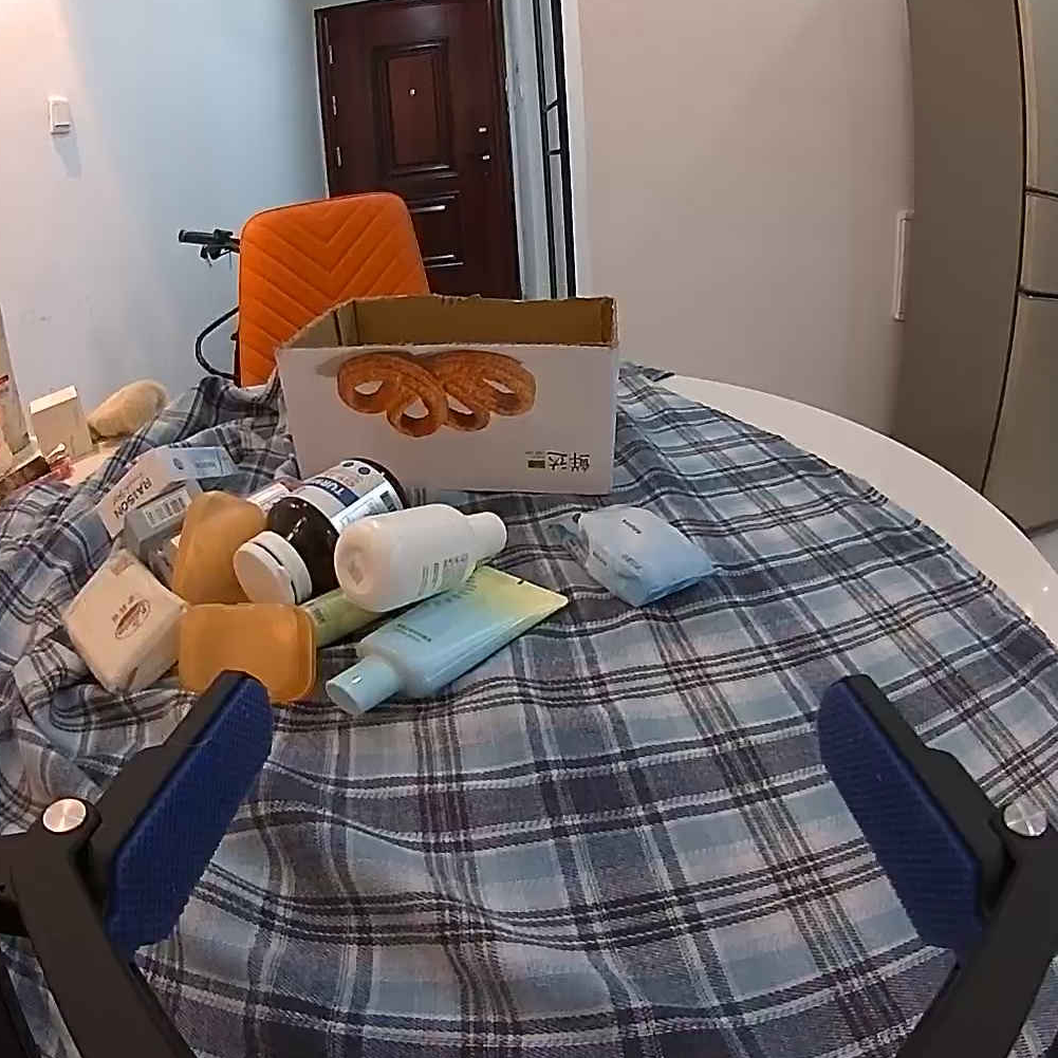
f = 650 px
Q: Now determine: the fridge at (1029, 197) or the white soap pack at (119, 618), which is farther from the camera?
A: The fridge
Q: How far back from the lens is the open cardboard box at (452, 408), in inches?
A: About 14.5 inches
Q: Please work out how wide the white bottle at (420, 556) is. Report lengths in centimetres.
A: About 3.8 centimetres
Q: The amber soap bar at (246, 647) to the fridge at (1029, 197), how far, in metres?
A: About 1.640 metres
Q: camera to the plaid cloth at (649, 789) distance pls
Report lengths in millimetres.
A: About 202 millimetres
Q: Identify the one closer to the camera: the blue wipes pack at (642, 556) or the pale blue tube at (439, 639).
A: The pale blue tube
